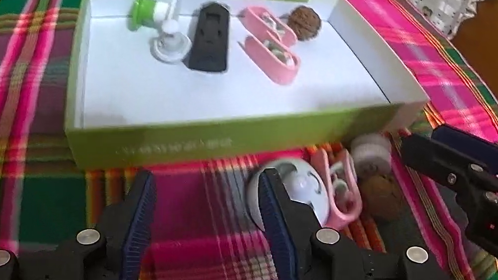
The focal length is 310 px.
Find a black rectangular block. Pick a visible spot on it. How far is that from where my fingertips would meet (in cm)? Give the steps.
Where the fingertips would meet: at (205, 179), depth ≈ 13.1 cm
Black rectangular block: at (209, 40), depth ≈ 20.7 cm
Forward = object depth - fingertip depth = 20.7 - 13.1 = 7.6 cm
Right of the fingertips ≈ 0.3 cm
Down from the fingertips ≈ -7.5 cm
Straight-line distance = √(forward² + right² + down²) = √(7.6² + 0.3² + (-7.5)²) = 10.7 cm
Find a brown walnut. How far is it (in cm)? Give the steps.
Pixel: (304, 20)
Edge pixels: (295, 8), (315, 37)
Size in the image = √((315 - 295)² + (37 - 8)²) = 35 px
True size ≈ 3.0 cm
Depth = focal length × true size / size in the image = 310 × 3.0 / 35 = 26.6 cm
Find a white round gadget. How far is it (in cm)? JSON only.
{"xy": [302, 189], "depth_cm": 13.9}
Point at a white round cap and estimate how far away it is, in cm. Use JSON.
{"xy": [369, 152], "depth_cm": 16.1}
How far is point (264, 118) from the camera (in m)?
0.147
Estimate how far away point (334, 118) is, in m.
0.163
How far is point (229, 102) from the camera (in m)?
0.199
